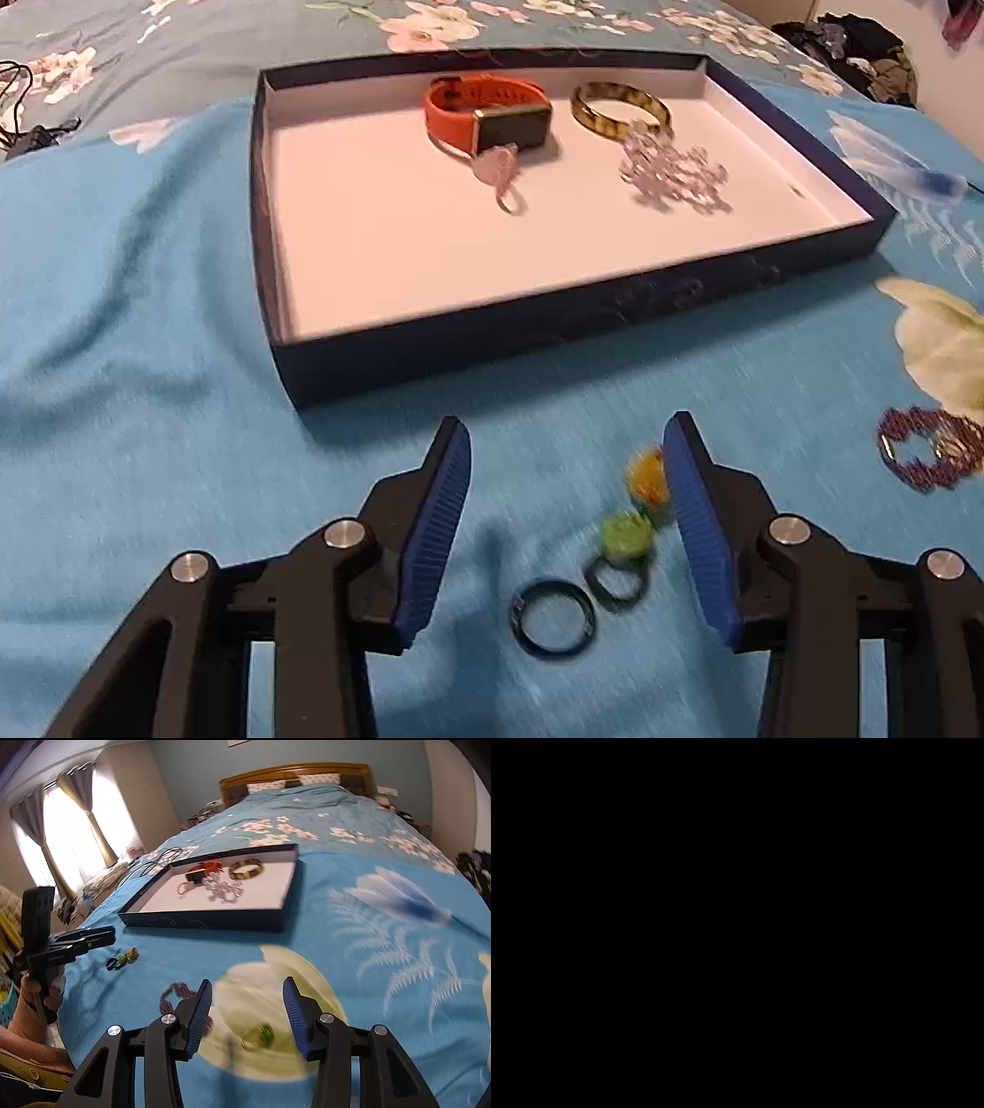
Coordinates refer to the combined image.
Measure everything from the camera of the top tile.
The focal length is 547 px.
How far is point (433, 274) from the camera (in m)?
0.20
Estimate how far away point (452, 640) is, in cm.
11.3
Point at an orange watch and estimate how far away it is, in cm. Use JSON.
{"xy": [486, 120], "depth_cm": 24.1}
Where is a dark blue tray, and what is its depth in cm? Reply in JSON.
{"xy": [525, 332], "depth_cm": 17.3}
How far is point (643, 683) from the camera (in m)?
0.11
